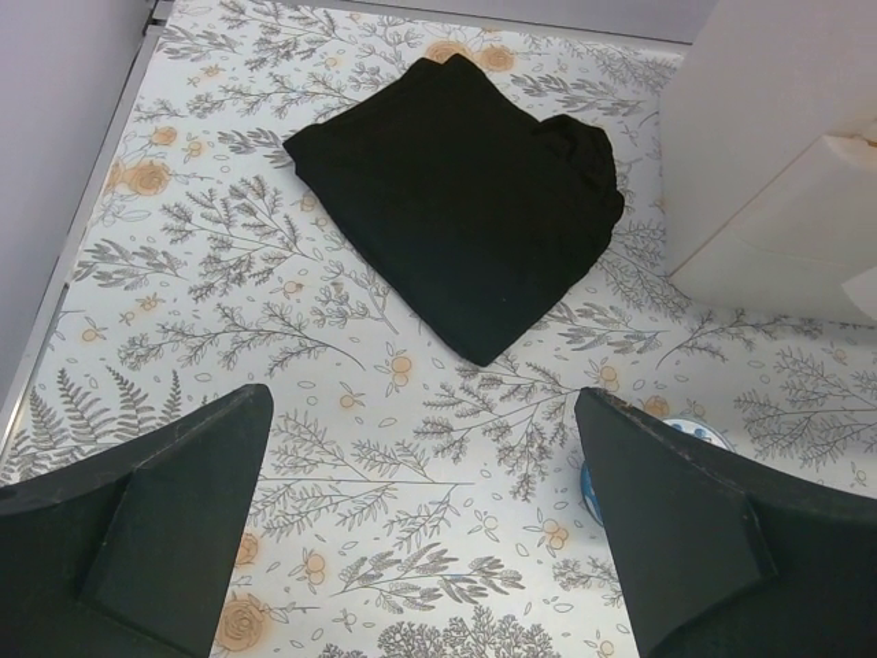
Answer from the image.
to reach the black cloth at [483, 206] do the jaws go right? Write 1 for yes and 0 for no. 1
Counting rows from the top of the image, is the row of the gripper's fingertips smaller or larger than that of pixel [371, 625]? smaller
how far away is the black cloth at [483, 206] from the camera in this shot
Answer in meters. 0.376m
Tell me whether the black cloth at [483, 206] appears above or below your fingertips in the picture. above
